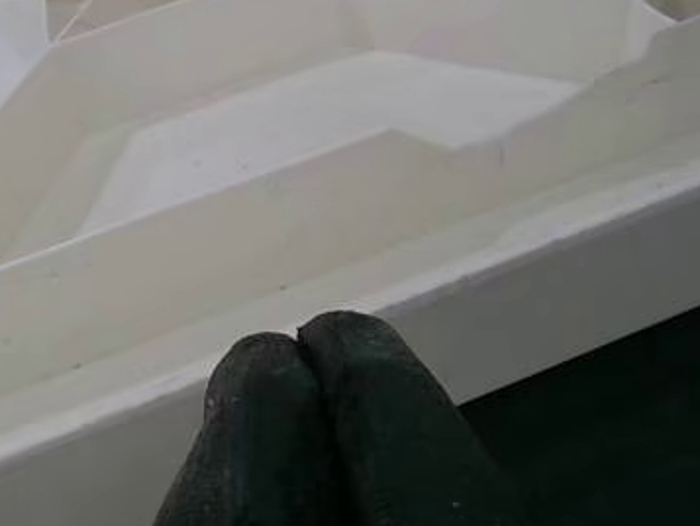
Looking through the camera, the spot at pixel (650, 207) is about 12.1 cm away.
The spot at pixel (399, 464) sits 6.7 cm from the camera.
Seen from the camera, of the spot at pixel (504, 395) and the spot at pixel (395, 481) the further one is the spot at pixel (504, 395).
